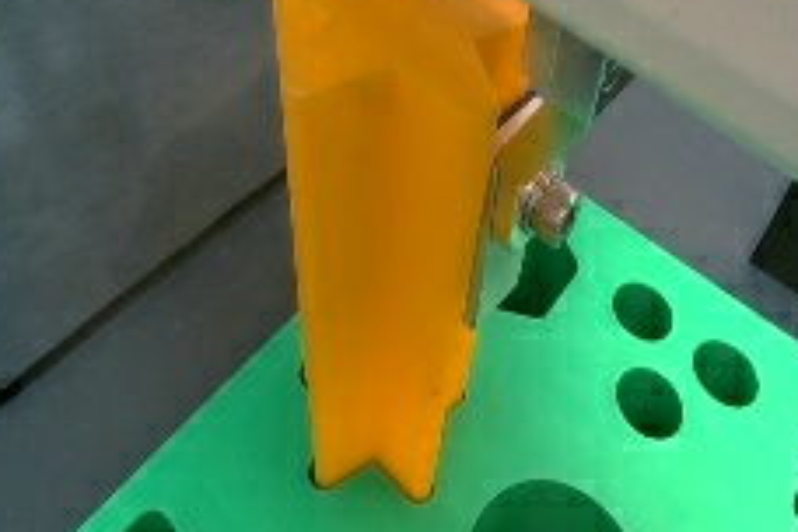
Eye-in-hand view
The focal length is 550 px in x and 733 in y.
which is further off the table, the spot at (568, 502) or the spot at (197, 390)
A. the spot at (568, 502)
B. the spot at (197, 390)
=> A.
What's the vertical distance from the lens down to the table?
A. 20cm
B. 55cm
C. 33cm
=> A.
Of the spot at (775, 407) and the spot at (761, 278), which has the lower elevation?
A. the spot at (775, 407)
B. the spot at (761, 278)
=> B.
